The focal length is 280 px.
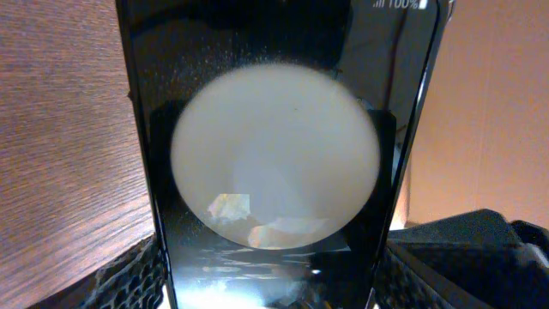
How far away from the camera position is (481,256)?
113 mm

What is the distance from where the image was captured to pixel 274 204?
0.078 metres

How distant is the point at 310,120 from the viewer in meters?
0.069

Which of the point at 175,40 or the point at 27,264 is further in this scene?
the point at 27,264

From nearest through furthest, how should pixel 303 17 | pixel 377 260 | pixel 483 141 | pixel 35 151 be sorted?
1. pixel 303 17
2. pixel 377 260
3. pixel 35 151
4. pixel 483 141

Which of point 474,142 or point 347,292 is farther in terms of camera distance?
point 474,142

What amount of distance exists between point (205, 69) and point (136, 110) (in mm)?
20

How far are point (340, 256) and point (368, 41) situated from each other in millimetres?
63

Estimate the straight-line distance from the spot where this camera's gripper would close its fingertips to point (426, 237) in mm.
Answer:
67

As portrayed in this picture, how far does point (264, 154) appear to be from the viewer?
7.2cm

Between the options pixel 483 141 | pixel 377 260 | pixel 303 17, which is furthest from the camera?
pixel 483 141

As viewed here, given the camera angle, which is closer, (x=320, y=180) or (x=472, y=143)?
(x=320, y=180)

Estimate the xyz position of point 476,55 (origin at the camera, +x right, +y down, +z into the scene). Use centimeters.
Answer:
(48.6, -24.1, 66.4)

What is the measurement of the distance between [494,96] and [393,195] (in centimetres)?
79.1

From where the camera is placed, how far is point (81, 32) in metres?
0.126

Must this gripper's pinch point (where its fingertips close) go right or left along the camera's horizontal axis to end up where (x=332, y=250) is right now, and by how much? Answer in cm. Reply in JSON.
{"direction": "right", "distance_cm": 1.9}

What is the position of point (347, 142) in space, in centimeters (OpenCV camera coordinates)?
(1.9, -0.3, 7.2)

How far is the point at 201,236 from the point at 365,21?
0.072 metres

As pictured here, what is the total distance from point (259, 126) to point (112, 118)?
4.14 inches

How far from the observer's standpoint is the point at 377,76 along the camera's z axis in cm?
6.6

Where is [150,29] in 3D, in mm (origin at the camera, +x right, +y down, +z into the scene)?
(-28, -28, 61)

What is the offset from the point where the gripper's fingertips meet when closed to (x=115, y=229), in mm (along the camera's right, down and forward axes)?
(-83, 5, 49)

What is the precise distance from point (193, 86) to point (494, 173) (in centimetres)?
88.9

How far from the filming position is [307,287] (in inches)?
3.65

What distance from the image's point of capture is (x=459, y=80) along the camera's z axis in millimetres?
700

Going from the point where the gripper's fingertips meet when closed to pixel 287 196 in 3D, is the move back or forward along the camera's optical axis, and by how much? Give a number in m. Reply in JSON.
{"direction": "back", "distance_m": 0.018}

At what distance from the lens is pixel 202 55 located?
0.064 m
